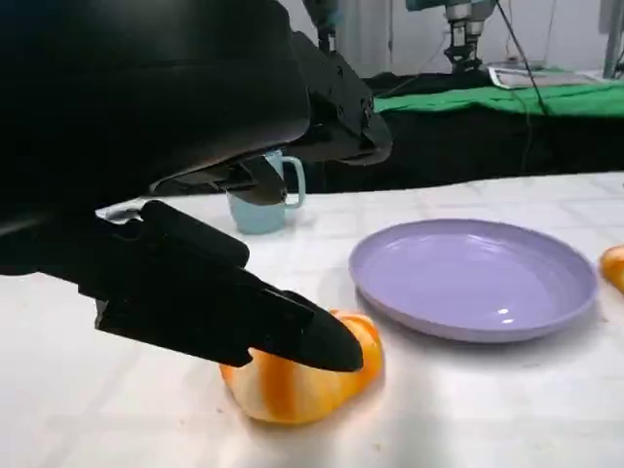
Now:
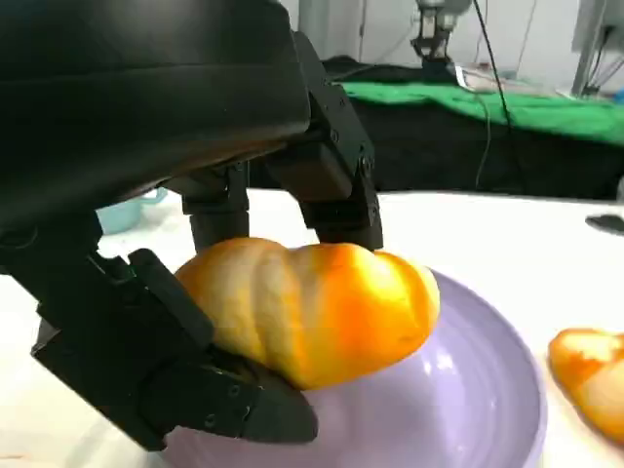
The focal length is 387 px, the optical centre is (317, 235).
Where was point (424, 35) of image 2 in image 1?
[456, 44]
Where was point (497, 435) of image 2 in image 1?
[570, 299]
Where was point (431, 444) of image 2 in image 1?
[530, 310]
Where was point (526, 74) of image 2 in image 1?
[555, 63]
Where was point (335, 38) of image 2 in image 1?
[369, 54]
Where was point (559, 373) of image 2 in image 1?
[606, 273]
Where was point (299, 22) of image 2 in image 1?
[336, 47]
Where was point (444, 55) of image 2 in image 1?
[474, 57]
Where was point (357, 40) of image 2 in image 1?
[387, 54]
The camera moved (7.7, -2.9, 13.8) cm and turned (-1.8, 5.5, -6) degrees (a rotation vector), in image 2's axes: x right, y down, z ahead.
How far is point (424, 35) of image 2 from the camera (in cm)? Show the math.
Match in image 1: (456, 44)
Lens distortion: small
Without the rotation = (456, 44) rotated by (1.8, -5.5, 6) degrees = (436, 49)
Shift in y = 49 − 35 = 14 px
Pixels from centre = 49 − 235 = -186 px
Depth = (focal length × move down − pixels from centre × move ahead) / shift = (387 × (-2.9) − (-186) × 13.8) / 14 = (-1122.3 − (-2566.8)) / 14 = 1444.5 / 14 = 103.2 cm
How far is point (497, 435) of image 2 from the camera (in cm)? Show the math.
Match in image 1: (570, 299)
Lens distortion: small
Without the rotation = (570, 299) rotated by (1.8, -5.5, 6) degrees = (512, 306)
Shift in y = 306 − 435 = -129 px
Pixels from centre = 306 − 235 = 71 px
Depth = (focal length × move down − pixels from centre × move ahead) / shift = (387 × (-2.9) − 71 × 13.8) / (-129) = (-1122.3 − 979.8) / (-129) = -2102.1 / (-129) = 16.3 cm
